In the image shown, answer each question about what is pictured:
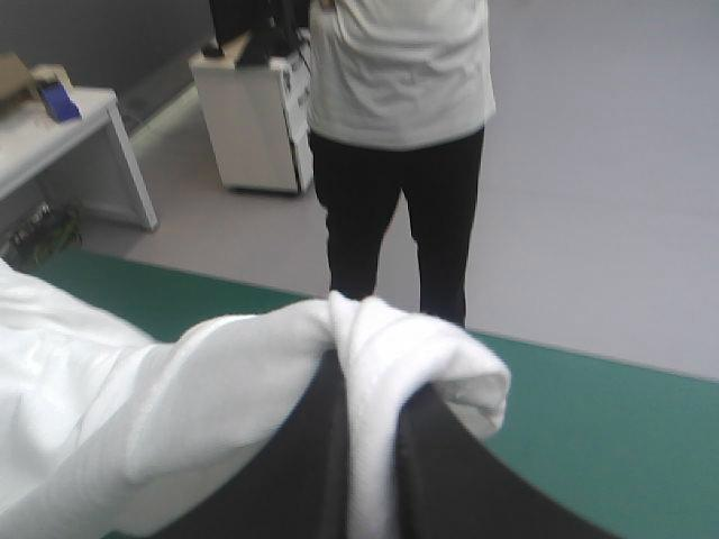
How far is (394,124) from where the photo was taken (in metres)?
1.161

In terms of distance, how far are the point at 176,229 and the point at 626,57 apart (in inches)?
108.16

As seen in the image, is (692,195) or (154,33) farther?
(154,33)

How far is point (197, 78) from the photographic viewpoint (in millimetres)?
2151

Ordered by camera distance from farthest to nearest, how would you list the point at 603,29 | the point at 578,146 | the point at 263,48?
the point at 603,29
the point at 578,146
the point at 263,48

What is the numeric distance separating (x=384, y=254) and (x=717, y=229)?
123.0 centimetres

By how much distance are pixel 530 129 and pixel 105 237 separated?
6.599ft

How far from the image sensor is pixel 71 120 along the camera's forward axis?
189.8cm

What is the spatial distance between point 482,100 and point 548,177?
4.391ft

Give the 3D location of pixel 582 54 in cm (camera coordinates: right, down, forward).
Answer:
(135.7, -114.6, 339.3)

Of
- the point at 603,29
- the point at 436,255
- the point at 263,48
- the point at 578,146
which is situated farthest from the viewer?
the point at 603,29

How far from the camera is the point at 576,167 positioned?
2.452 m

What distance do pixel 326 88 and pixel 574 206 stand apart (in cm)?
142.4

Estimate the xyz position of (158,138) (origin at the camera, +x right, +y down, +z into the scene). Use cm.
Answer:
(-105.7, -55.5, 295.6)

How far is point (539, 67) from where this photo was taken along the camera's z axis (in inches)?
128.86

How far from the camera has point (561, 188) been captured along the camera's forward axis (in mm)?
2339

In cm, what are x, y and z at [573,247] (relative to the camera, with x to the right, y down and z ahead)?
(78.6, 1.6, 204.0)

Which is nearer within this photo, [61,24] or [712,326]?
[712,326]

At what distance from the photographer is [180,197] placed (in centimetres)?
252.4

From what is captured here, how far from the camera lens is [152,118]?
3067mm

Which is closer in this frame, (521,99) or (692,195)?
(692,195)

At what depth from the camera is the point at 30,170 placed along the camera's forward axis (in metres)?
1.737

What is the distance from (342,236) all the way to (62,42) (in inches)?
68.02
